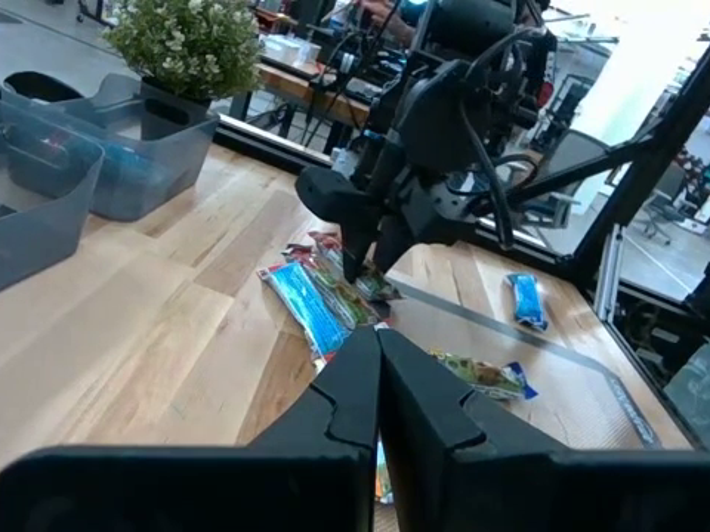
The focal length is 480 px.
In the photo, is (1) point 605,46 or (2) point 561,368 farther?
(1) point 605,46

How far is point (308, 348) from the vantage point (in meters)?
0.376

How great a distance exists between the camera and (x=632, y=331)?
0.794m

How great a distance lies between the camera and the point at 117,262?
380mm

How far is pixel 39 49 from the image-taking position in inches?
150.99

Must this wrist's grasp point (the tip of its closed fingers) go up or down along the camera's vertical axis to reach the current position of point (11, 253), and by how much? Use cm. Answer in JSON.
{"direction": "up", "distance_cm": 2.8}

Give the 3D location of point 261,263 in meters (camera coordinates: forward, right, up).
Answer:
(0.465, -0.092, 0.002)

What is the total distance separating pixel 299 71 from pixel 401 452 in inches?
77.05

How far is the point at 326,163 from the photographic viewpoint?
0.776 meters

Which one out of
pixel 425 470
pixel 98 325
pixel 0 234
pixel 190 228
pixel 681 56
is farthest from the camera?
pixel 681 56

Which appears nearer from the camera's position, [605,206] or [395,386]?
[395,386]

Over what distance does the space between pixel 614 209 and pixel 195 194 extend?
1.935 feet

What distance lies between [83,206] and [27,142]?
0.381ft

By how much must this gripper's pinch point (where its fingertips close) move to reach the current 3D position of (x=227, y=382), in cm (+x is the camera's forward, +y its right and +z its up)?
(20.2, -9.1, -5.7)

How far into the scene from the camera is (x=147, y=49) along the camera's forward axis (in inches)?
20.93

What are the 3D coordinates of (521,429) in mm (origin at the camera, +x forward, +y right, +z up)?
(62, 22, -21)

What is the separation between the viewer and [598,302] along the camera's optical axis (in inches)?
27.66

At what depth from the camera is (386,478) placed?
0.940 feet

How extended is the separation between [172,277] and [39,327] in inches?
4.46

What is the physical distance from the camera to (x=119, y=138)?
393 millimetres

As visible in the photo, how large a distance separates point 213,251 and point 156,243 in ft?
0.171

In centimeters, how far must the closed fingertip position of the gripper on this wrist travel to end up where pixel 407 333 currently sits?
34.9

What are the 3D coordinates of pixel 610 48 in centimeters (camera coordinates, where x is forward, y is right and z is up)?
(373.9, 196.4, 168.2)

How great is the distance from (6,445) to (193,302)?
0.167 metres

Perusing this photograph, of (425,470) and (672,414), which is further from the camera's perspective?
(672,414)

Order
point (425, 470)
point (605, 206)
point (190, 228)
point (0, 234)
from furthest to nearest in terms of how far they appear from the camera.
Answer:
point (605, 206) → point (190, 228) → point (0, 234) → point (425, 470)

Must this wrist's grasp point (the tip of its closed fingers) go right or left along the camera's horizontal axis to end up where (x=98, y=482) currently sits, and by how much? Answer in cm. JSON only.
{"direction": "left", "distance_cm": 2.5}
